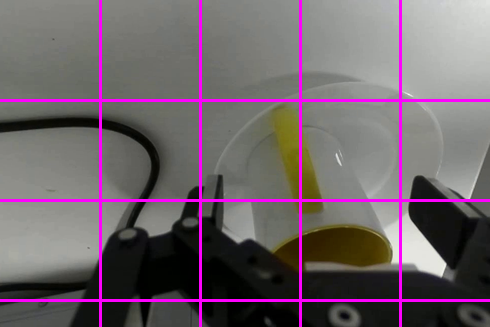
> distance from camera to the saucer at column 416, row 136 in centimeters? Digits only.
28.6
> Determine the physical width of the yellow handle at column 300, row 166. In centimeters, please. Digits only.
1.6
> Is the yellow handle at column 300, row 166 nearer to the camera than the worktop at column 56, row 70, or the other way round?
yellow handle
